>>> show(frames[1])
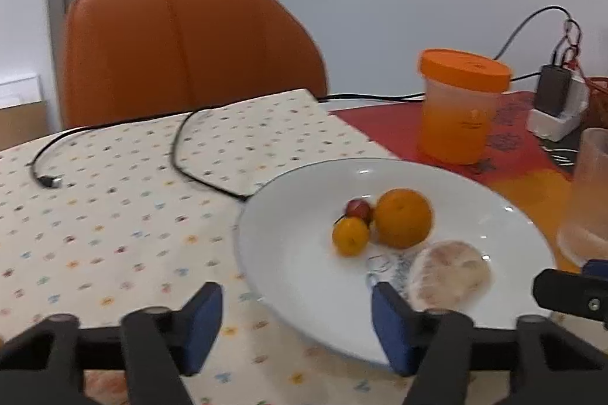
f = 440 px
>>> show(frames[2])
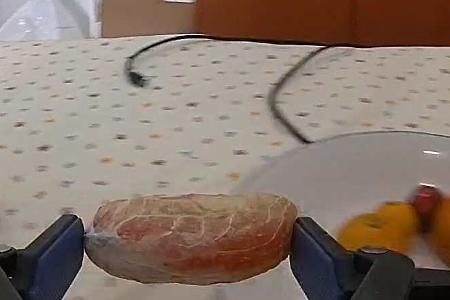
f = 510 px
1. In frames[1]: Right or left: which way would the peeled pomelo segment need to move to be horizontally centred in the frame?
left
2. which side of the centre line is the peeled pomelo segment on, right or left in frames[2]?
left
